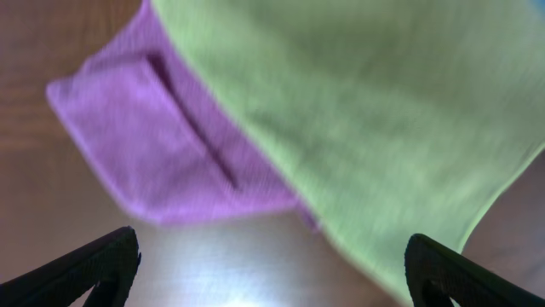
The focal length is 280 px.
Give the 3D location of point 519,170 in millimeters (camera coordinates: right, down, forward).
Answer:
(204, 15, 224)

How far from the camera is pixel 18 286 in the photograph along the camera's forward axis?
57 mm

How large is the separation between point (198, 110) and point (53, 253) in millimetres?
195

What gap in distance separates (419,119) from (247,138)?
0.458ft

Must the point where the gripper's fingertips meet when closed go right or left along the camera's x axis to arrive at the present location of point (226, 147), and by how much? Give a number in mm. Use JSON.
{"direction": "left", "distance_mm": 35}

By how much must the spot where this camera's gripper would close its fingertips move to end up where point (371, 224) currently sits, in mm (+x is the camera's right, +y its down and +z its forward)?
(73, 17, 103)

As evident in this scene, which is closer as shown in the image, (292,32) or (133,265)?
(133,265)

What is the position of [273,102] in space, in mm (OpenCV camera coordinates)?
(3, -37, 206)

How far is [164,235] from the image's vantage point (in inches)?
9.82

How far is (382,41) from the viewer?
216 millimetres

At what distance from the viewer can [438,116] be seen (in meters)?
0.222

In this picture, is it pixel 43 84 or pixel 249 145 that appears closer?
pixel 249 145

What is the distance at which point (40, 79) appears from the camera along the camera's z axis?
9.87 inches

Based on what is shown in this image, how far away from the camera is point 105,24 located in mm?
244

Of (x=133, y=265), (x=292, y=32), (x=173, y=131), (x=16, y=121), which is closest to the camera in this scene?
(x=133, y=265)

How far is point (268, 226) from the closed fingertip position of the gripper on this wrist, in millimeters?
150

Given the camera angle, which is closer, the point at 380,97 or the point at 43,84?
the point at 380,97

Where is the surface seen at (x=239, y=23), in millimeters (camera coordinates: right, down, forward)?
(-22, -95, 204)

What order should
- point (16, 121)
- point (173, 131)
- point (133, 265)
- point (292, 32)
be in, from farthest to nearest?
point (16, 121) > point (173, 131) > point (292, 32) > point (133, 265)

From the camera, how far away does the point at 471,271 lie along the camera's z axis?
68 millimetres

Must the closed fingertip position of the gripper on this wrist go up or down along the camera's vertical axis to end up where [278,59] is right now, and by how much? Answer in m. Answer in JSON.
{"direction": "up", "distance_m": 0.105}

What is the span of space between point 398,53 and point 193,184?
191 mm

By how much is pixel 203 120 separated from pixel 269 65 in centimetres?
7.6

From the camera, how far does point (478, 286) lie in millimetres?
64

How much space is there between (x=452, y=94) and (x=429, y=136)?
0.037 m

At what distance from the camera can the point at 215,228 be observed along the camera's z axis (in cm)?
24.6

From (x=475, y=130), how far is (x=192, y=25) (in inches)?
9.36
